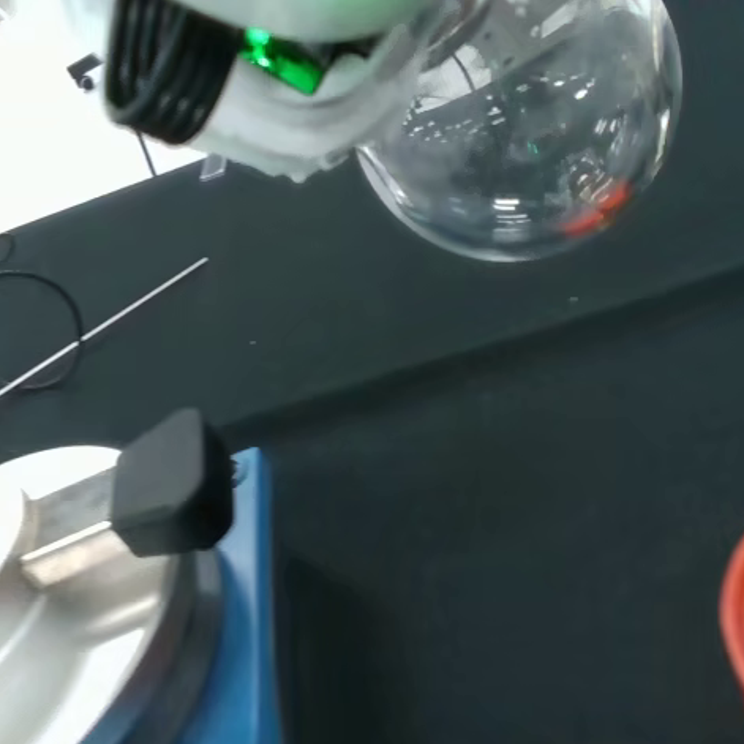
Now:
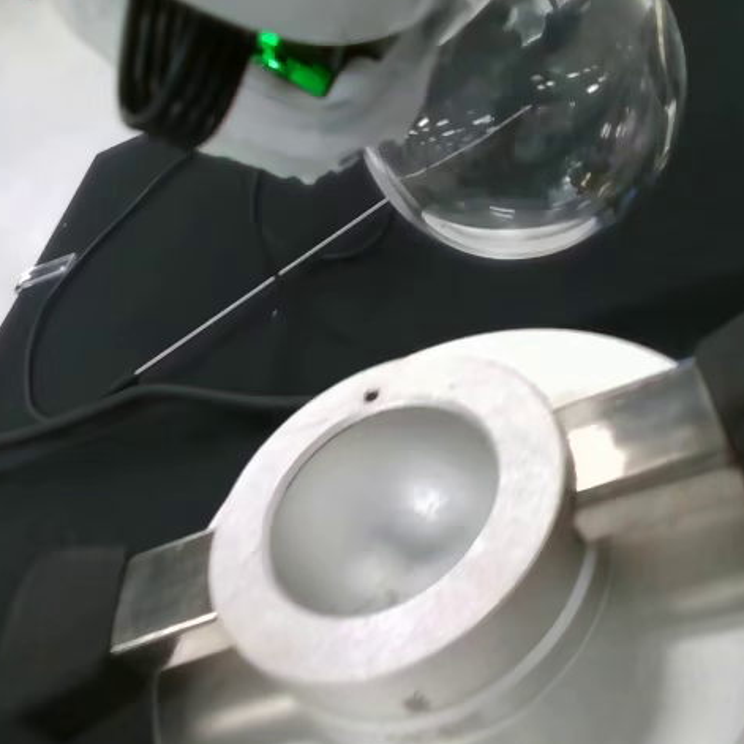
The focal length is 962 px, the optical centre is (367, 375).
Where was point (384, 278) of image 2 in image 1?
[69, 406]
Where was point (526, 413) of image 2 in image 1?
[11, 503]
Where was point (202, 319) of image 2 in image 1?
out of view
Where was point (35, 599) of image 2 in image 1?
out of view
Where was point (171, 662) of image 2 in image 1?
out of view
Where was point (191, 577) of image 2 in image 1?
out of view
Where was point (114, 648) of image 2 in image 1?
out of view
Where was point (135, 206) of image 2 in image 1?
out of view
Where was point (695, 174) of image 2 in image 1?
[303, 322]
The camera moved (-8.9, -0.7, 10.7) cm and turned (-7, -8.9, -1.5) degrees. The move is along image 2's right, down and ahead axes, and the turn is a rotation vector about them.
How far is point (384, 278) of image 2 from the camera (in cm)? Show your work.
Match in image 1: (69, 406)
Lens distortion: small
Without the rotation = (69, 406) rotated by (7, 8.9, 1.5) degrees = (227, 283)
Disparity in x = 227 - 384 = -157 px
Pixels from centre = 227 - 367 = -140 px
Depth = (focal length · move right - pixels from centre · move ahead) / disparity = (962 · (-8.9) - (-140) · 10.7) / (-157) = (-8561.8 - (-1498)) / (-157) = -7063.8 / (-157) = 45.0 cm
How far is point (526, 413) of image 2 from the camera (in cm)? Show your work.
Match in image 1: (11, 503)
Lens distortion: small
Without the rotation = (11, 503) rotated by (7, 8.9, 1.5) degrees = (174, 375)
Disparity in x = 174 - 526 = -352 px
Pixels from centre = 174 - 367 = -193 px
Depth = (focal length · move right - pixels from centre · move ahead) / disparity = (962 · (-8.9) - (-193) · 10.7) / (-352) = (-8561.8 - (-2065.1)) / (-352) = -6496.7 / (-352) = 18.5 cm
